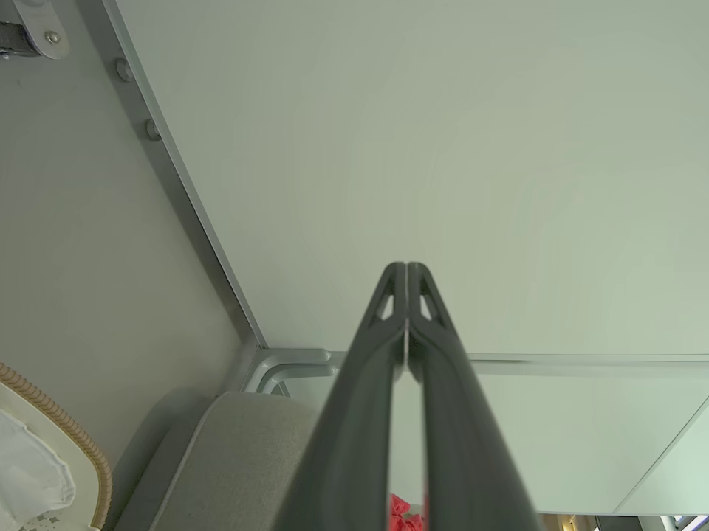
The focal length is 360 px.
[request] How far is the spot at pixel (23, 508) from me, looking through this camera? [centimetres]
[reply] 39.6cm
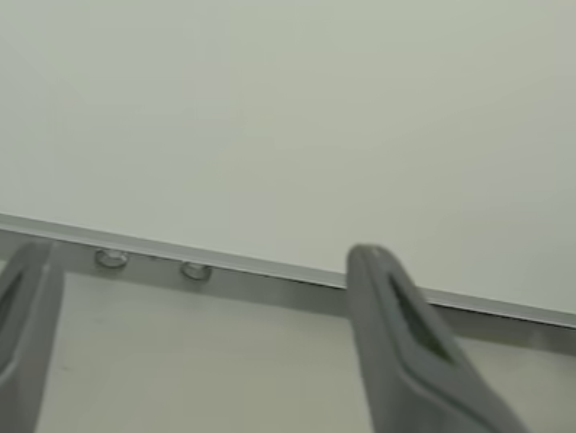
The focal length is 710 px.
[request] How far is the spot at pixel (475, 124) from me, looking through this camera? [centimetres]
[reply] 72.6cm
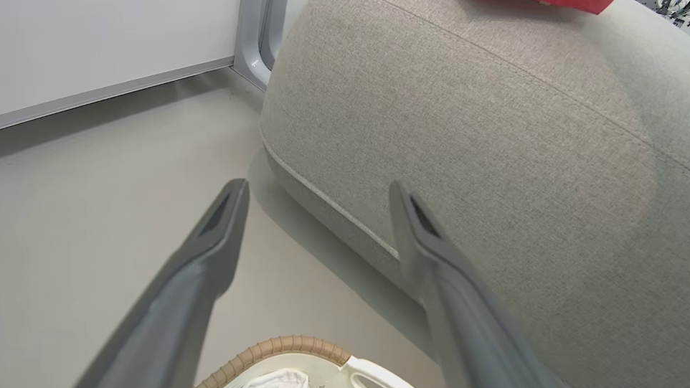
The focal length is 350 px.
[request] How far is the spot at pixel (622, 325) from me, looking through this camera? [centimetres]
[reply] 29.2cm
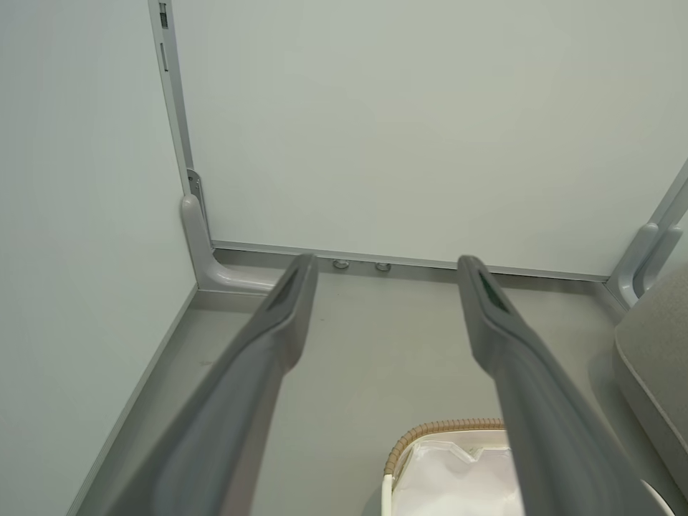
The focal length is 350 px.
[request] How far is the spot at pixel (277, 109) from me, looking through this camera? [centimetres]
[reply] 59.7cm
